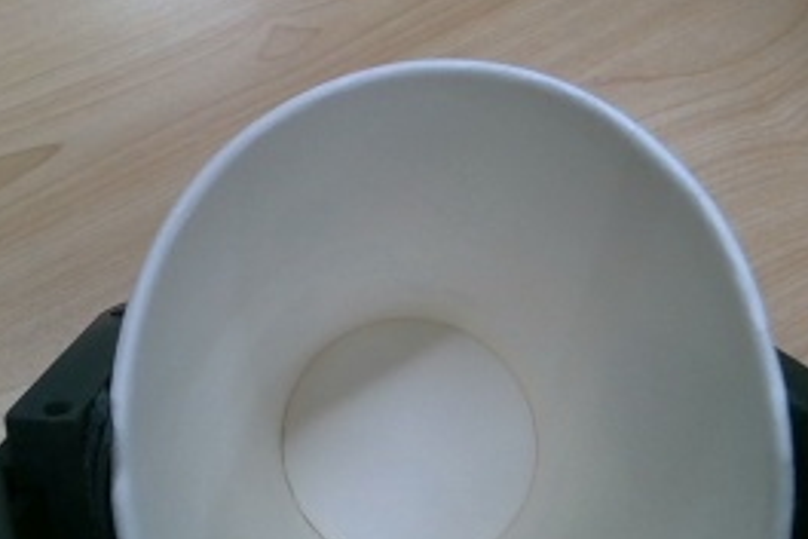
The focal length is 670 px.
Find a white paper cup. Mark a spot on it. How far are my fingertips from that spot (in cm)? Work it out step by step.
Where the fingertips would meet: pixel (396, 340), depth ≈ 11.2 cm
White paper cup: pixel (445, 405), depth ≈ 13.5 cm
Ahead = object depth - fingertip depth = 13.5 - 11.2 = 2.3 cm
Right of the fingertips ≈ 1.2 cm
Down from the fingertips ≈ 1.4 cm
Total distance = sqrt(ahead^2 + right^2 + down^2) = sqrt(2.3^2 + 1.2^2 + 1.4^2) = 2.9 cm
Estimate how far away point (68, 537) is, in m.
0.071
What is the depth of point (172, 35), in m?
0.196
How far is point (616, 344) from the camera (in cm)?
9.2
